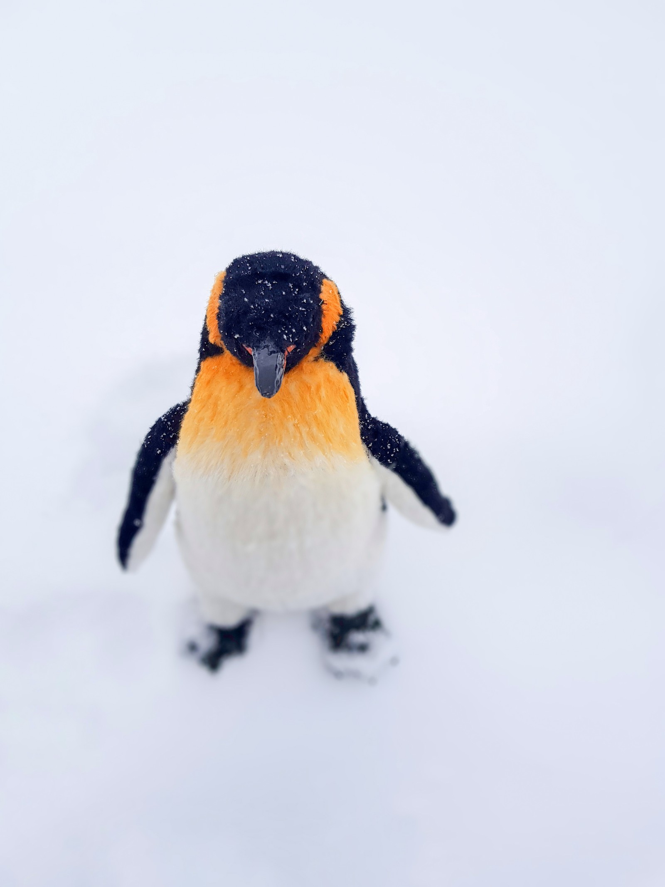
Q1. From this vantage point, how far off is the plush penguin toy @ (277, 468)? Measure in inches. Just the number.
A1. 15.2

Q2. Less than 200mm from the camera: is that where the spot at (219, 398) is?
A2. No

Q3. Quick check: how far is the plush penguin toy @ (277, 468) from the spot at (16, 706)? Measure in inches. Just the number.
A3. 13.0

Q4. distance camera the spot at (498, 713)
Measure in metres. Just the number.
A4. 0.536

